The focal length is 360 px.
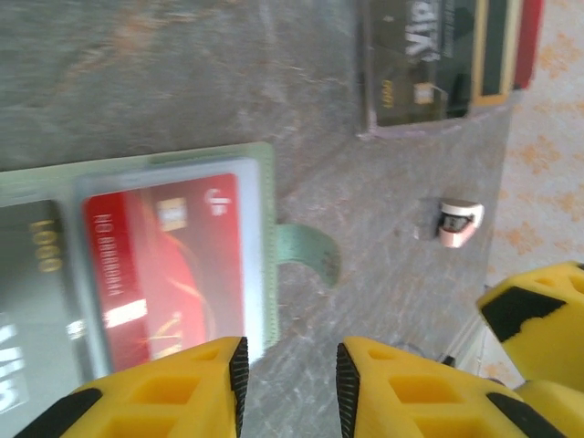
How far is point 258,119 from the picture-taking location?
0.160 m

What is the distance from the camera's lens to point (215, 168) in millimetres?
136

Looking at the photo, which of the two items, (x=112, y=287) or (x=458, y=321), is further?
(x=458, y=321)

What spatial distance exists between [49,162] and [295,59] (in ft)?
0.377

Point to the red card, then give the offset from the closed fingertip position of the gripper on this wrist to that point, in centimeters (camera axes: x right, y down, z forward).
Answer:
(164,265), offset (-4.4, -1.9, 3.0)

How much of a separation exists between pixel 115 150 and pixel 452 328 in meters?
0.505

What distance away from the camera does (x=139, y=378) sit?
0.068 metres

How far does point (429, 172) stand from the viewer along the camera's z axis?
323mm

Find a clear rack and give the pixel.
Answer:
(438,55)

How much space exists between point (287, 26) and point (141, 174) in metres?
0.098

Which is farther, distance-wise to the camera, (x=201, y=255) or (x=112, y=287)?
(x=201, y=255)

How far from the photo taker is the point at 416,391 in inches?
2.80

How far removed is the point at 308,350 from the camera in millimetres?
227

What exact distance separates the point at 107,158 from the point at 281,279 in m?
0.109

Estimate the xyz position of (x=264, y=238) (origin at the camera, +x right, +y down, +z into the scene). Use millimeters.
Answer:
(-11, 9, 176)

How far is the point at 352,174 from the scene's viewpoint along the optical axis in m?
0.226

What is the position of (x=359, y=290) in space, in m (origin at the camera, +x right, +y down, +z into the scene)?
(0.052, 0.052, 0.263)

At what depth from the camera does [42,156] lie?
102 mm
